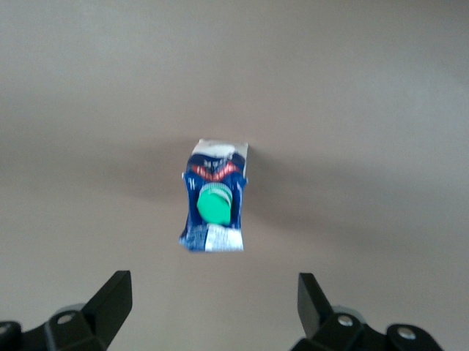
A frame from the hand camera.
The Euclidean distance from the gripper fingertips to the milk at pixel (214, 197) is 3.6 inches.
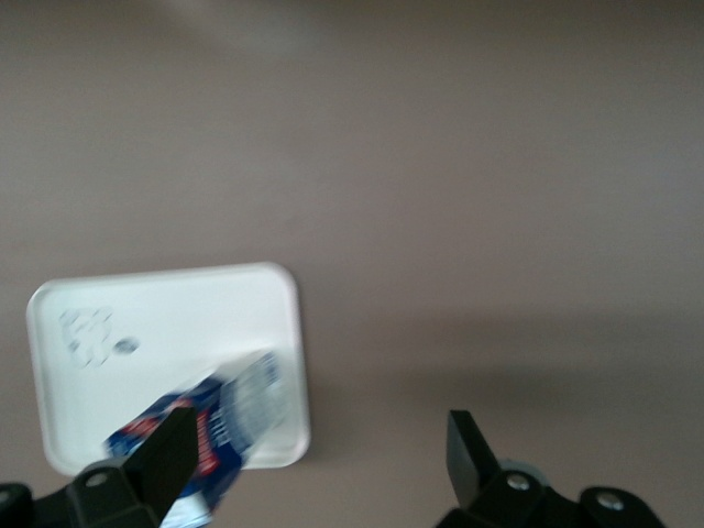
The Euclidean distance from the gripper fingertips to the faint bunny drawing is 16.7 inches.
